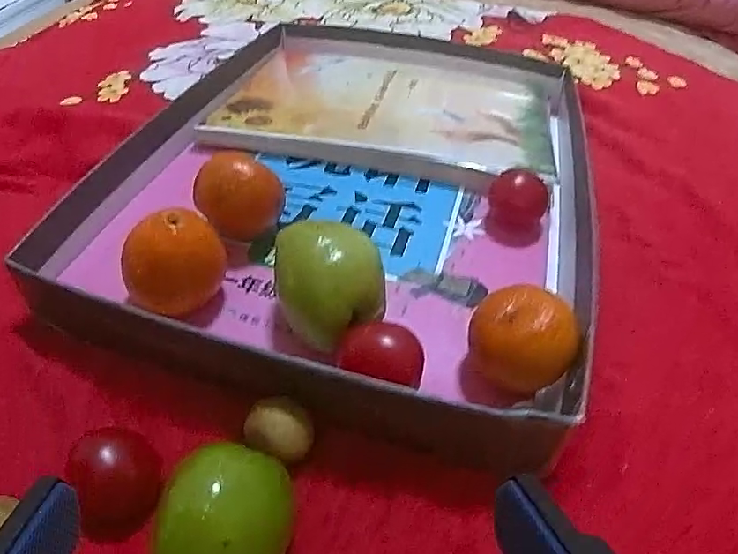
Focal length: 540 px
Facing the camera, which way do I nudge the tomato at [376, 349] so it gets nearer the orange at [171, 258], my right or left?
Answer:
Right.
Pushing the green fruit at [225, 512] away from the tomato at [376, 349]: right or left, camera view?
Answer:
Left.
